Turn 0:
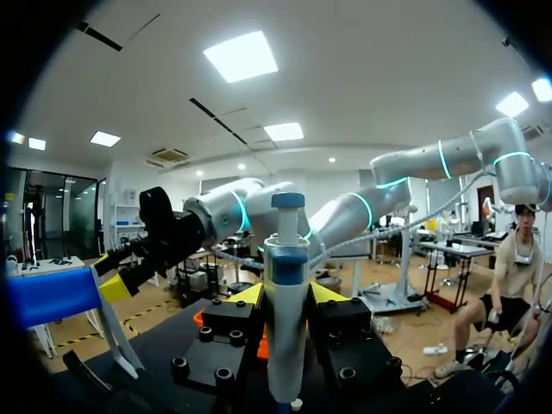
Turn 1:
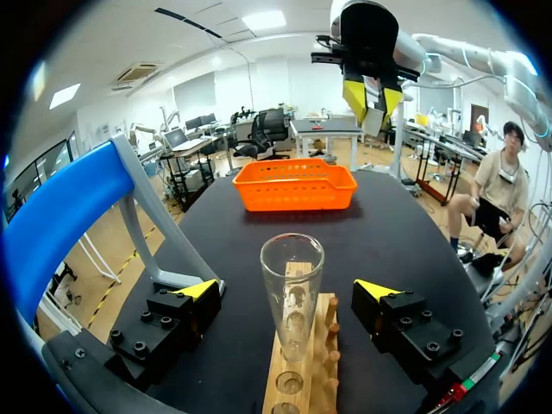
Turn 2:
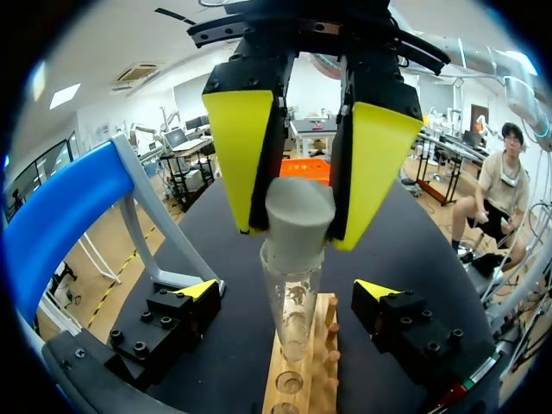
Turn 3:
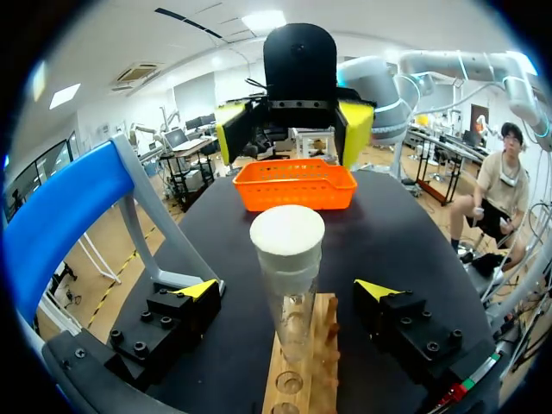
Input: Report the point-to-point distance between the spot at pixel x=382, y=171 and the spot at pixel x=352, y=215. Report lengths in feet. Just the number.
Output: 7.2
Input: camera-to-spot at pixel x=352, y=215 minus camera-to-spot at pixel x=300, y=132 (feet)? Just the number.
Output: -3.7
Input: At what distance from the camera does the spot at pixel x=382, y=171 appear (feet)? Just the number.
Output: 7.1
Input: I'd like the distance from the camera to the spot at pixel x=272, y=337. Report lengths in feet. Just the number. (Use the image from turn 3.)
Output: 0.7
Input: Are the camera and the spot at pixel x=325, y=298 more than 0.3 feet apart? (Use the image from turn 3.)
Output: Yes
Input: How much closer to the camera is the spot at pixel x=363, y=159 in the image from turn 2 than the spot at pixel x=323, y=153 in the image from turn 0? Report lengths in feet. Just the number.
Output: 12.4
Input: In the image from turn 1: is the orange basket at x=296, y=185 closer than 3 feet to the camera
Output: Yes
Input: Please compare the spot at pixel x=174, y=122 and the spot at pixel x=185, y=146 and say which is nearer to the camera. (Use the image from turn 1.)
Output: spot at pixel x=185, y=146
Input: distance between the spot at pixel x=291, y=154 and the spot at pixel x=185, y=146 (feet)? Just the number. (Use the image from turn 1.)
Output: 7.1
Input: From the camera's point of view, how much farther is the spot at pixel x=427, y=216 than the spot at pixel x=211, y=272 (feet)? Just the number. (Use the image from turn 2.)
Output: 0.4
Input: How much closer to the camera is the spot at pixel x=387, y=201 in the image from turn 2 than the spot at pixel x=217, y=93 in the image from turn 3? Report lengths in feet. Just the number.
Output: 12.4
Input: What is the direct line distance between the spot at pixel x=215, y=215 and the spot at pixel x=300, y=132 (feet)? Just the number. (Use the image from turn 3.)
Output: 4.5
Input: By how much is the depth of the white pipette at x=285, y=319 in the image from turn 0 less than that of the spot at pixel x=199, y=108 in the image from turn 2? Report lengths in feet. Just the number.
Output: 14.6
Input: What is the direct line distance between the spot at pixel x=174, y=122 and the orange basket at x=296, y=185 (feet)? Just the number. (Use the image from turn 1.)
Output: 16.7
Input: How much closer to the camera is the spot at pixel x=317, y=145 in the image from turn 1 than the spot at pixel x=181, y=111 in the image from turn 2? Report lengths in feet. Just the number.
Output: 2.8
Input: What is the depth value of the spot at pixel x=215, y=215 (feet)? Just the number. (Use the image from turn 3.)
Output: 1.5
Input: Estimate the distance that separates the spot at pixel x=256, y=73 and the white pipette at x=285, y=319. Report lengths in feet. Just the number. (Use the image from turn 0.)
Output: 6.6
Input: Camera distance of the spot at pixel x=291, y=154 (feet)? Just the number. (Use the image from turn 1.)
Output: 11.3
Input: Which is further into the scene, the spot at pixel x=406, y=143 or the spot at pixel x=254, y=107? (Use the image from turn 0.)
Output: spot at pixel x=406, y=143
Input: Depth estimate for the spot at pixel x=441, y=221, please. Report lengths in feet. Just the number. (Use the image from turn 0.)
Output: 9.1
